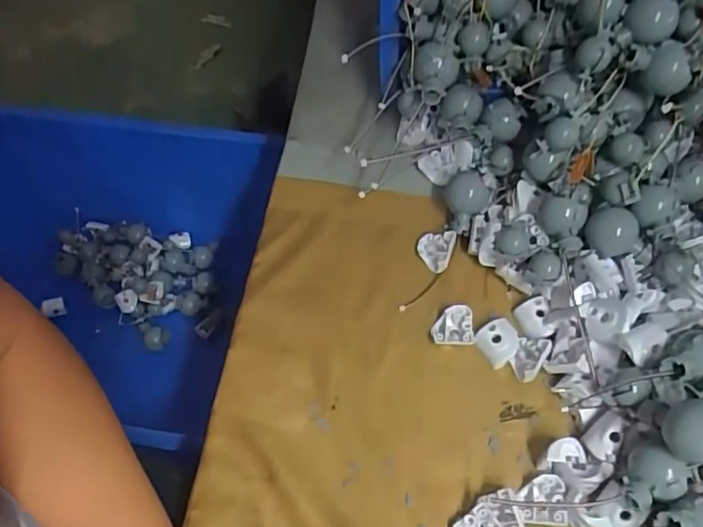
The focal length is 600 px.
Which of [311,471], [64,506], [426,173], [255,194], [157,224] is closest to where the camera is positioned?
[64,506]

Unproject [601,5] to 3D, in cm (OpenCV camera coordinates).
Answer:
(19.5, -19.9, 48.4)

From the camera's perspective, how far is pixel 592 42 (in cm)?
47.1

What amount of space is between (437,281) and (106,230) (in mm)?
725

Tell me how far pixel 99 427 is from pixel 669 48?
484mm

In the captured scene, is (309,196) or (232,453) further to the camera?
(309,196)

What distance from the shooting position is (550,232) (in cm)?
47.2

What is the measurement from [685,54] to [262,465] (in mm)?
437

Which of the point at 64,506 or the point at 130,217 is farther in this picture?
the point at 130,217

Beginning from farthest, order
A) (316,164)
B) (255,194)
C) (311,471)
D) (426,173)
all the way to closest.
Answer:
(255,194) > (316,164) > (426,173) > (311,471)

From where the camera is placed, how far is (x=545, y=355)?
43.5 cm

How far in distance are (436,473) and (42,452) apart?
24.4 cm

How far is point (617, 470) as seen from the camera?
1.257ft

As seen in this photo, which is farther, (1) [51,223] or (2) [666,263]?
(1) [51,223]

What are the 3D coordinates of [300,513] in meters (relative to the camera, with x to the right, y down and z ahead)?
(-0.035, 0.168, 0.390)

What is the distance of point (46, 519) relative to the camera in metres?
0.308

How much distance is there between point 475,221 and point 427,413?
0.162 m

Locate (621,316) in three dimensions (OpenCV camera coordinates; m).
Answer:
(0.188, 0.038, 0.416)

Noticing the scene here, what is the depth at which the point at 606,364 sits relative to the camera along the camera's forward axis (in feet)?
1.403

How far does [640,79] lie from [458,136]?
0.145 meters

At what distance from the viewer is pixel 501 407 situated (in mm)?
431

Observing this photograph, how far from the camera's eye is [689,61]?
467mm

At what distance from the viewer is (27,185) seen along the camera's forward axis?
99.7 cm
